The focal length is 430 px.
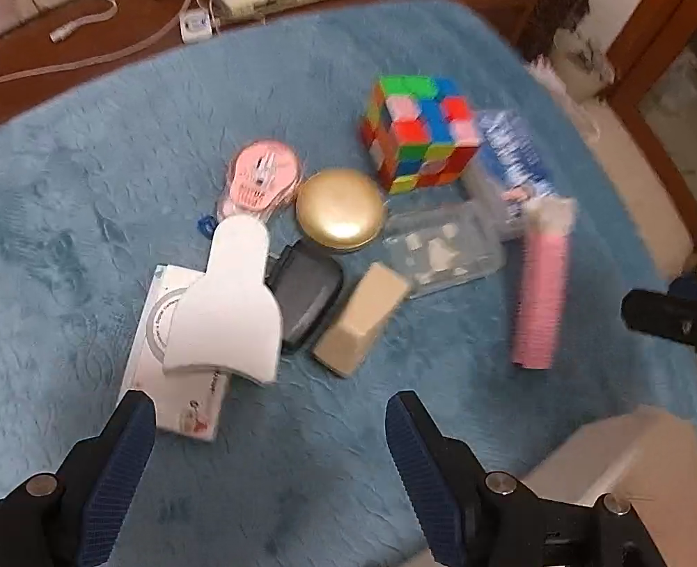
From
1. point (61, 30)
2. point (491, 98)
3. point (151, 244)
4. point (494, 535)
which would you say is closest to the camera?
point (494, 535)

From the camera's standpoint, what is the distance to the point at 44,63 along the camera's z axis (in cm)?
61.5

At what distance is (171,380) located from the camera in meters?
0.20

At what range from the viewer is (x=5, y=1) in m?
0.57

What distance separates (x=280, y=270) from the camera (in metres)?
0.23

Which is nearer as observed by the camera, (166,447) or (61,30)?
(166,447)

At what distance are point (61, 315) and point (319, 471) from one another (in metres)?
0.18

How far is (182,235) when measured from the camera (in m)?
0.25

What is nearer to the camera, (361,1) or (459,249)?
(459,249)

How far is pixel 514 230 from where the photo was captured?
0.875ft

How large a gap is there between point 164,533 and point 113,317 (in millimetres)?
131

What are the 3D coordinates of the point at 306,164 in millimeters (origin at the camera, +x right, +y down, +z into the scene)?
(-26, -79, 275)

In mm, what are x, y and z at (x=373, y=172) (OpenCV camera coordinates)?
(18, -74, 283)

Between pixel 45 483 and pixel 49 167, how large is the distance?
26.8cm

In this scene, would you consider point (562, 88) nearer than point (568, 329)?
No

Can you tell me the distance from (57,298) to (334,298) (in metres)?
0.17

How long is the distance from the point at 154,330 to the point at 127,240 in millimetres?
70

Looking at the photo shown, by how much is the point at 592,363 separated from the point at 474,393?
0.10 meters

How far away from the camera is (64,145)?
250mm

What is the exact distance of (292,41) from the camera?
1.025ft

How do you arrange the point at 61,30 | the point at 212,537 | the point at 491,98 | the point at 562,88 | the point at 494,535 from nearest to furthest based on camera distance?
the point at 494,535, the point at 212,537, the point at 491,98, the point at 61,30, the point at 562,88

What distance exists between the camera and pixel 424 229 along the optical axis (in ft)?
0.91

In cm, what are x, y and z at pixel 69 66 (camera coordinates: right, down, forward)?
(-51.5, -43.1, 61.9)
